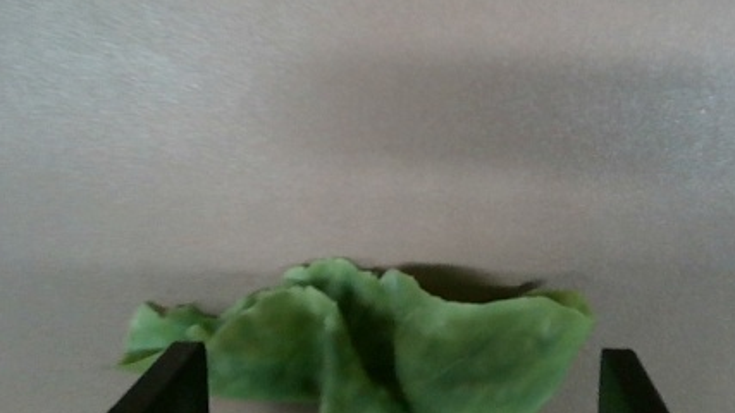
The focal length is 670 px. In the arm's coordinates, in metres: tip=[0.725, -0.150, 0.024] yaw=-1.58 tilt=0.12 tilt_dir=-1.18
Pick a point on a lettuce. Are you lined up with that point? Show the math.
Lettuce: pixel (389, 388)
Going straight down, the gripper lands at: (403, 372)
Offset right in the picture ≈ -0.003 m
Offset up in the picture ≈ -0.006 m
Picture right, in the arm's axes = (cos(yaw), sin(yaw)) = (cos(-1.58), sin(-1.58)) = (-0.009, -1.000)
Picture up, in the arm's axes = (-sin(yaw), cos(yaw)) = (1.000, -0.009)
Move = offset right × picture right + offset up × picture up = -0.003 × (-0.009, -1.000) + (-0.006) × (1.000, -0.009) = (-0.006, 0.003) m
New position = tip + move = (0.725, -0.150) + (-0.006, 0.003) = (0.719, -0.147) m
Distance to move = √((-0.006)² + 0.003²) = 0.007 m
Lined up (within 0.02 m)? 0.007 < 0.02, so yes
